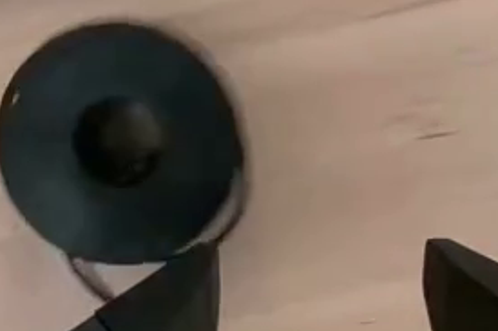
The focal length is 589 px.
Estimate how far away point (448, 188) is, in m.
0.203
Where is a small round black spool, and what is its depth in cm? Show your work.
Position in the image: (116, 142)
Opposite edges: (31, 57), (203, 230)
Size in the image = √((203 - 31)² + (230 - 57)²) = 244 px
Actual size ≈ 7.1 cm
Depth = focal length · actual size / size in the image = 589 · 7.1 / 244 = 17.1 cm
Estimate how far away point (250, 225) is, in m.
0.203
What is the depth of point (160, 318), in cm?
7.3
